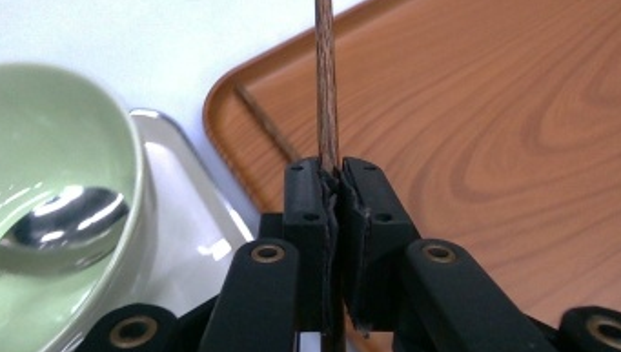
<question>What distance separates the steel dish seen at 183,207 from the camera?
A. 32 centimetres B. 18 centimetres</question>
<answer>B</answer>
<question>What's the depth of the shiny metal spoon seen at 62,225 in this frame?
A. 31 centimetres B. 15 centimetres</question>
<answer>B</answer>
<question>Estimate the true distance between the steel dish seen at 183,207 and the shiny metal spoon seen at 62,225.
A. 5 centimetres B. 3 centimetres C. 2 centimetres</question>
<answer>A</answer>
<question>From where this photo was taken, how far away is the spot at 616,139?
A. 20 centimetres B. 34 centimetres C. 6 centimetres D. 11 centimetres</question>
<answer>A</answer>
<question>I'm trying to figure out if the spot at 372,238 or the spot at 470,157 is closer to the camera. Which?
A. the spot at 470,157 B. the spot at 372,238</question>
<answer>B</answer>
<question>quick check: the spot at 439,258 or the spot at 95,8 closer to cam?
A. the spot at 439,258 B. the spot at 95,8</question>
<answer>A</answer>
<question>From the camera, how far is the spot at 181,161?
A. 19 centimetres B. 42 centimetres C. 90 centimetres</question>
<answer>A</answer>
